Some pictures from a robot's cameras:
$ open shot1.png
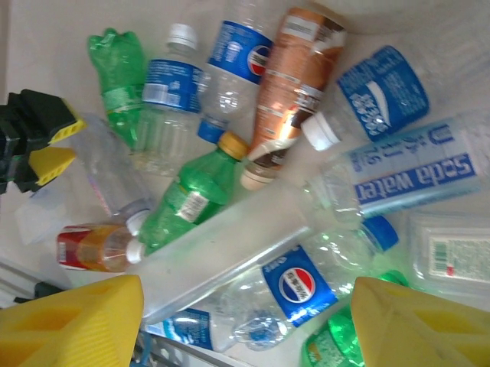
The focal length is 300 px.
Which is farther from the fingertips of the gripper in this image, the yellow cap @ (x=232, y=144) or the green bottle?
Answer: the yellow cap
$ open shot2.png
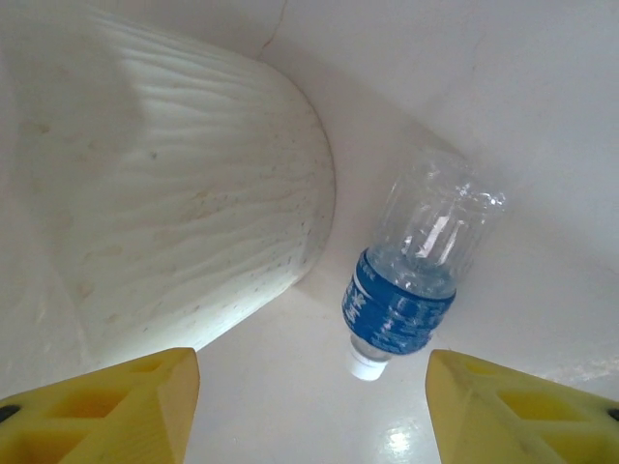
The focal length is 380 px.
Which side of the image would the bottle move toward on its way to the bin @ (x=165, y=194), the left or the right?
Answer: left
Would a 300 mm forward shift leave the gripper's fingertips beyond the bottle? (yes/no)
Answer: yes
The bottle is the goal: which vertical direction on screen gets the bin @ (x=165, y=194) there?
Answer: down
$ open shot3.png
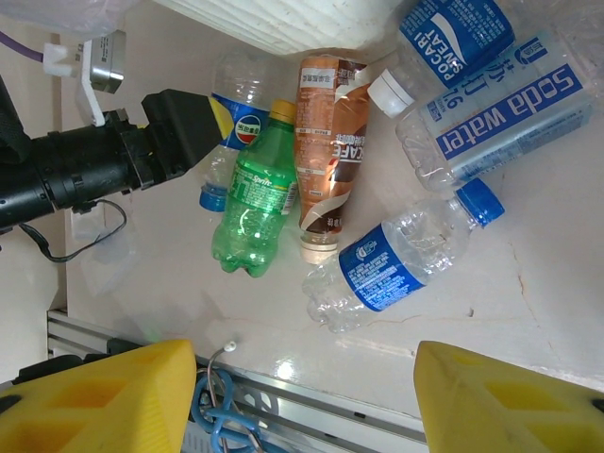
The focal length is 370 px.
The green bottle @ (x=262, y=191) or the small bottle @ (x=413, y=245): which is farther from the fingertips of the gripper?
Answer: the green bottle
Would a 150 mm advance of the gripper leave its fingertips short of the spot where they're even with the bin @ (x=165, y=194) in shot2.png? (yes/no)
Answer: no
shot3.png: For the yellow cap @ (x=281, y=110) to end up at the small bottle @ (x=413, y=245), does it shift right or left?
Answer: right
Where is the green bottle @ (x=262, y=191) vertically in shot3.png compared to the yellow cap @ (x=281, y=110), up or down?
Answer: down
